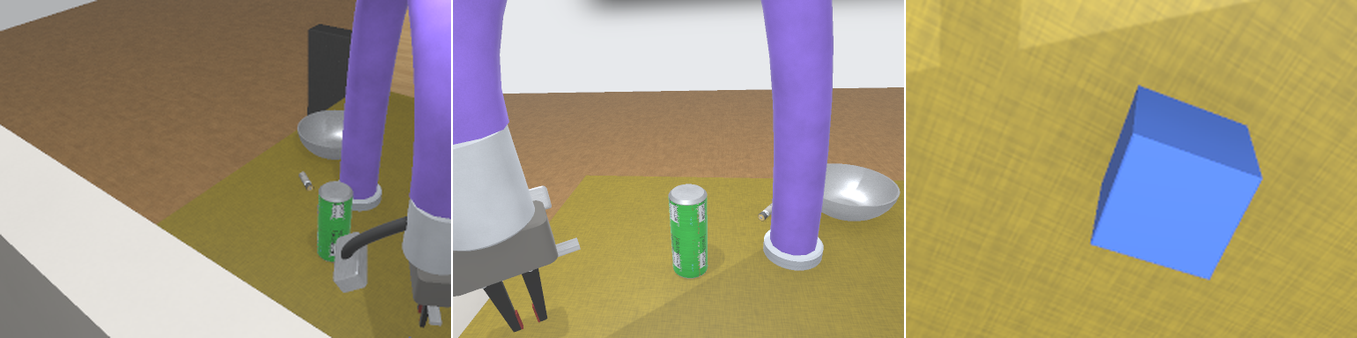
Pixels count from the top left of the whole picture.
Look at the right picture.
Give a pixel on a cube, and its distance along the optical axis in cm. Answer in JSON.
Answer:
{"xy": [1175, 185], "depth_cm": 15.7}

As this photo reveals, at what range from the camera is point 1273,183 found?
0.645ft

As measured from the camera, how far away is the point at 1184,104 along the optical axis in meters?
0.183

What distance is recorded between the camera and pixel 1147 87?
0.184 m

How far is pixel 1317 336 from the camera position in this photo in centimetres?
22.8

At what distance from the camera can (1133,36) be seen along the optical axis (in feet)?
0.580

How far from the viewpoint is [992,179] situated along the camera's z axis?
201 millimetres

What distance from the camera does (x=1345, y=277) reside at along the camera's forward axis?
0.213m

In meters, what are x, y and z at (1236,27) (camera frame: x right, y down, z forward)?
(0.031, -0.041, 0.174)

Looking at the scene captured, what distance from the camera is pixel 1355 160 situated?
0.191 metres
